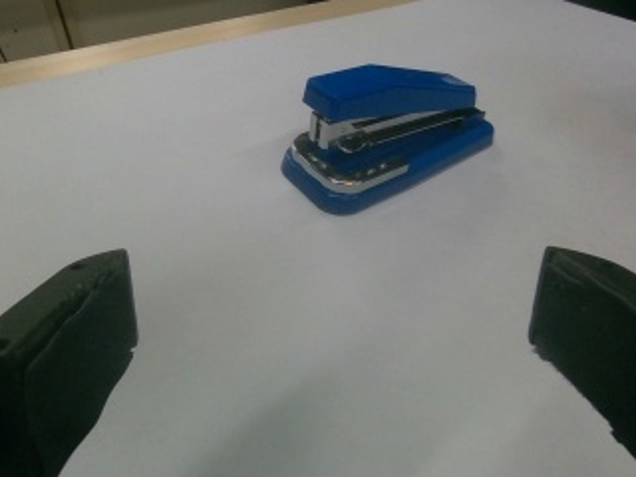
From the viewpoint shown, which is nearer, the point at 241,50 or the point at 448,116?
the point at 448,116

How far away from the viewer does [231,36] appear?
43.5 centimetres

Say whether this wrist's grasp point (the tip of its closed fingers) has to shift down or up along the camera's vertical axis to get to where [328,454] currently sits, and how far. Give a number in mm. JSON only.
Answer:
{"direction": "down", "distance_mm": 63}

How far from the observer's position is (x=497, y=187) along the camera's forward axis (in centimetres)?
24.9

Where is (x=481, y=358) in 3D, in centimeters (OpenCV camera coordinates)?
(6.3, 4.7, 17.1)

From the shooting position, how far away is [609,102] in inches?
13.32

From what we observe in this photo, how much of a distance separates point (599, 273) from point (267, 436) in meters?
0.11

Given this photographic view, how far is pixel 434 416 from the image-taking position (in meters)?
0.15

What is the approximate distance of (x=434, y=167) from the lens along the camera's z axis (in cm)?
24.9

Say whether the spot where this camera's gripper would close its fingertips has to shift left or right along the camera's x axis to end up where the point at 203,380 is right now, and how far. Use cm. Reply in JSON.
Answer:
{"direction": "left", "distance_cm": 4.3}

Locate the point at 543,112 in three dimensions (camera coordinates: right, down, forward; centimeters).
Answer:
(16.1, -9.0, 31.9)

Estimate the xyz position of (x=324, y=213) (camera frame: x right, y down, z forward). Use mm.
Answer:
(3, -13, 222)

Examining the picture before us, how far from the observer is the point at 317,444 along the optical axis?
14.2 centimetres

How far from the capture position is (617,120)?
12.56 inches

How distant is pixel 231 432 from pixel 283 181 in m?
0.14

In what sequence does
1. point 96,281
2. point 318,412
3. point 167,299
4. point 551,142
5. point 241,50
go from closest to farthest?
point 96,281 < point 318,412 < point 167,299 < point 551,142 < point 241,50

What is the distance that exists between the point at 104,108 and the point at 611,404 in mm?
300

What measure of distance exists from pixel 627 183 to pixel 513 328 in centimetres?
14.6

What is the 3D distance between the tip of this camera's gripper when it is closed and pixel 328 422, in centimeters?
6.5

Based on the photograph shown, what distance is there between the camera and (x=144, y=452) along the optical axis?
0.440ft

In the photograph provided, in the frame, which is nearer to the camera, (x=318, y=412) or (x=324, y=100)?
(x=318, y=412)

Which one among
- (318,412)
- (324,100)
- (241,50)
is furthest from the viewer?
(241,50)

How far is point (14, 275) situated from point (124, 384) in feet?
0.25

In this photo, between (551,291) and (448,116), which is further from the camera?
(448,116)

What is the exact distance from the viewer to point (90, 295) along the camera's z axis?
0.07 m

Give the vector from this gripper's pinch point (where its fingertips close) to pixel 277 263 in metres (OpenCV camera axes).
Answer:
(-0.020, 0.004, 0.081)

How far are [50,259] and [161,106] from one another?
0.14m
